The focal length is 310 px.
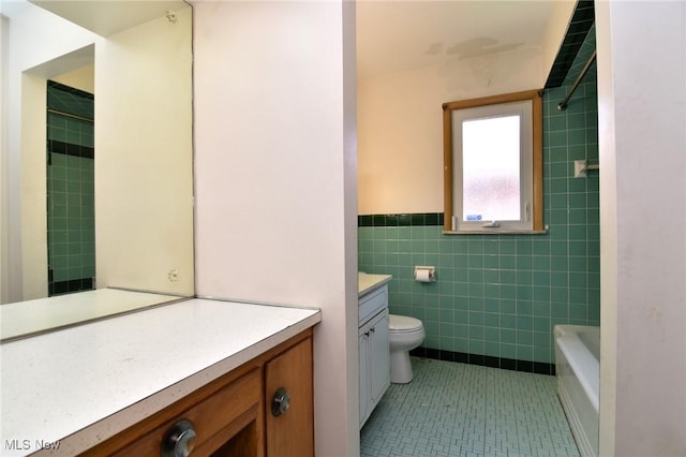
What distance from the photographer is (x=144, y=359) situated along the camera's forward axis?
2.18ft

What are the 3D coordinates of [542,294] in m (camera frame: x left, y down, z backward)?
(-1.49, 0.49, -2.30)

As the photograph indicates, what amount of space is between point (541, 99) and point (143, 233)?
8.82 feet

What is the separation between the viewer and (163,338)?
81 cm

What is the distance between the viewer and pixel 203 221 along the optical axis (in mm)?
1243

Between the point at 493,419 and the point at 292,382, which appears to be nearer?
the point at 292,382

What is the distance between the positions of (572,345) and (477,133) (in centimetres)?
163

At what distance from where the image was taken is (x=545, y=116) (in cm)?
229

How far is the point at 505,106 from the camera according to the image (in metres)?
2.40

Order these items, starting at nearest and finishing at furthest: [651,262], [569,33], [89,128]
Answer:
[651,262], [89,128], [569,33]

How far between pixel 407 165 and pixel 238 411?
2.34 m

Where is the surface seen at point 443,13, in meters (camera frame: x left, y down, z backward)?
(-0.63, -1.35, -1.94)

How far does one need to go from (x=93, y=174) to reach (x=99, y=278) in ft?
1.16

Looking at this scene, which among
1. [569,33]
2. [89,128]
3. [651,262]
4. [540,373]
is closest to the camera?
[651,262]

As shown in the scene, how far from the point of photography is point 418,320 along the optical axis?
241 centimetres

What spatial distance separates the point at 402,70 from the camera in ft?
8.80

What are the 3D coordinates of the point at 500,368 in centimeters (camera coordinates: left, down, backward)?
(-122, 109, -240)

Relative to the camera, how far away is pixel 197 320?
37.7 inches

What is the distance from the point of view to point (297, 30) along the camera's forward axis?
1.05 meters

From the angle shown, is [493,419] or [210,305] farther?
[493,419]

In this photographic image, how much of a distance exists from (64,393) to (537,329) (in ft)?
8.77

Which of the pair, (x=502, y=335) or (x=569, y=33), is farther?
(x=502, y=335)

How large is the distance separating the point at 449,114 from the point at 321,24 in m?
1.80
